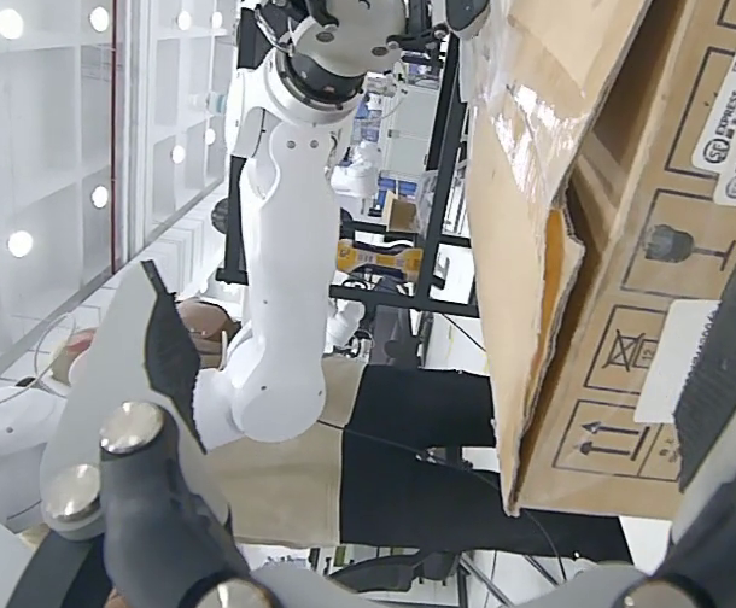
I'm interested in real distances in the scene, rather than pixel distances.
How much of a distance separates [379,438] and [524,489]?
88.0 centimetres

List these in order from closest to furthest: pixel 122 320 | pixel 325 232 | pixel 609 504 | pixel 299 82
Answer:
pixel 122 320, pixel 609 504, pixel 299 82, pixel 325 232

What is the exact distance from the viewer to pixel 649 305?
0.166 meters

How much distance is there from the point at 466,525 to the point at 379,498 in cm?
14.8

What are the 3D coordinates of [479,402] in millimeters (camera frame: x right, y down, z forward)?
(201, 186, 1089)

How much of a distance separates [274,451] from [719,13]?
1.041m

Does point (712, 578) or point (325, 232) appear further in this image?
point (325, 232)

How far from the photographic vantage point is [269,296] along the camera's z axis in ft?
1.910

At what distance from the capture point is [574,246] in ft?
0.513

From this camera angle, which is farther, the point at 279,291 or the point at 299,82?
the point at 279,291

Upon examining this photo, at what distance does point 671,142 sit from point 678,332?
6.3 cm

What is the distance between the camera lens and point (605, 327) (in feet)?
0.565

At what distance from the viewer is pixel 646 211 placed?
149mm

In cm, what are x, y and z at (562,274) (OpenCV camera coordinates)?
(5.5, -0.6, 16.4)

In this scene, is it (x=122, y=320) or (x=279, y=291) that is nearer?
(x=122, y=320)

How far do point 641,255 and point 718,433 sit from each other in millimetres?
92

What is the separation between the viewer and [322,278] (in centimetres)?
58.2

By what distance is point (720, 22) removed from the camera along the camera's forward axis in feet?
0.388

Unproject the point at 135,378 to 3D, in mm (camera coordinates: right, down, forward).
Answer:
(-33, 11, 95)

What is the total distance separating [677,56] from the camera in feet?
0.410

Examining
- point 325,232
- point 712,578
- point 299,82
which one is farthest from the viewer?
point 325,232

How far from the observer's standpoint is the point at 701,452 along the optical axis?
7.9cm
